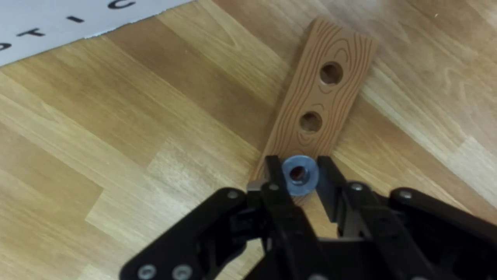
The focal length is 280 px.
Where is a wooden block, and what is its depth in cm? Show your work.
Location: (321, 98)
Endpoints: (284, 97), (344, 121)
Apparent size = sqrt((344 - 284)^2 + (121 - 97)^2) = 65 px
Physical size ≈ 4.1 cm
Distance from the camera = focal length * physical size / apparent size = 280 * 4.1 / 65 = 17.7 cm
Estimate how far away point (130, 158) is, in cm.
18.1
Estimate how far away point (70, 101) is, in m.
0.17
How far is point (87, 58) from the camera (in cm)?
16.7
